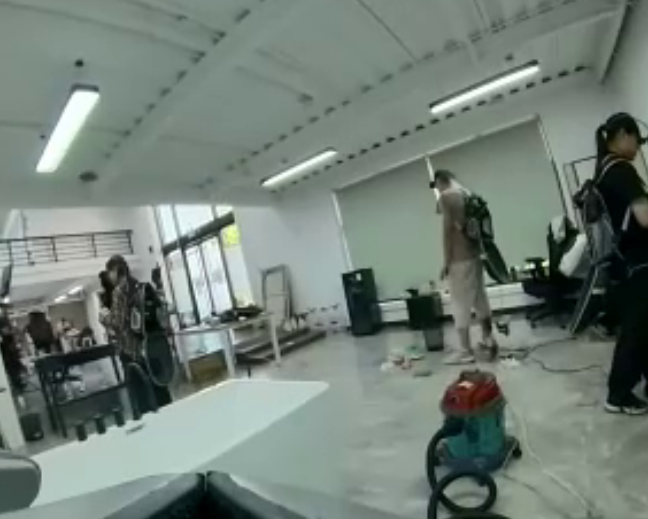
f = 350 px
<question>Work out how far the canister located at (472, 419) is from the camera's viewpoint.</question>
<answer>Roughly 1.6 meters.</answer>
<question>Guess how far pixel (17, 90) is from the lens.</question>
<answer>Around 1.9 meters.</answer>
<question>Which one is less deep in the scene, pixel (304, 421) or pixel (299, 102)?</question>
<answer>That would be pixel (304, 421).</answer>
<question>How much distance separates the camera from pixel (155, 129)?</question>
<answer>Somewhere near 3.0 meters.</answer>
